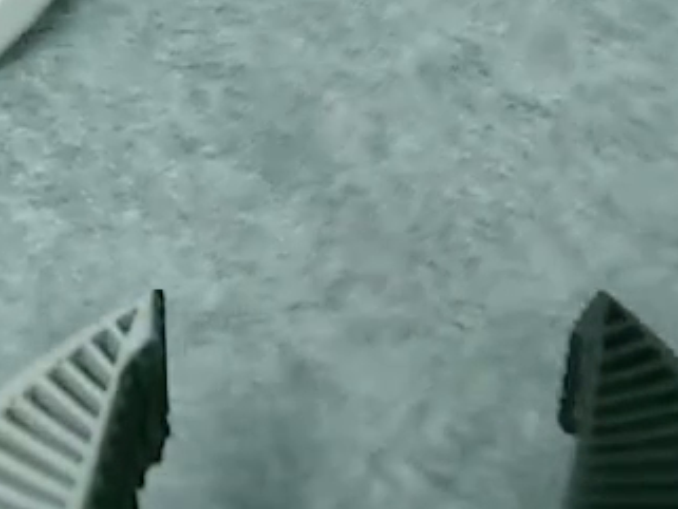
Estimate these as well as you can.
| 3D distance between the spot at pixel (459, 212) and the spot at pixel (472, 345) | 1.1 in |
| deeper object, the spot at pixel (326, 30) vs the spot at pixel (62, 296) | the spot at pixel (326, 30) |
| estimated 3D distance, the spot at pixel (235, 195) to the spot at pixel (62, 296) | 1.6 in |
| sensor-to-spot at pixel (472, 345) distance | 7.4 in |
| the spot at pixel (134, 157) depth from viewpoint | 7.5 in |
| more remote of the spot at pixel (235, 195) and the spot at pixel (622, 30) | the spot at pixel (622, 30) |
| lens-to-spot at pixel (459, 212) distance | 7.8 in |
